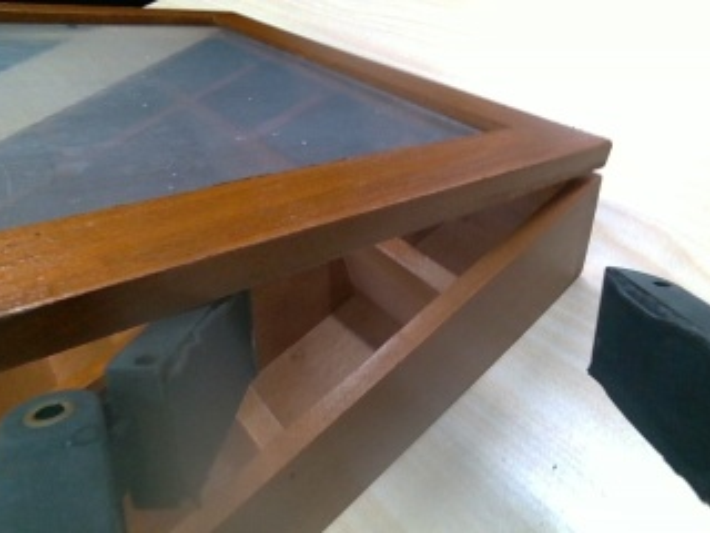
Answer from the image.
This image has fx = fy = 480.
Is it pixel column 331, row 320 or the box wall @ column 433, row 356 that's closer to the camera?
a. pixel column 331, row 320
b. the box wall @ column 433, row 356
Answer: b
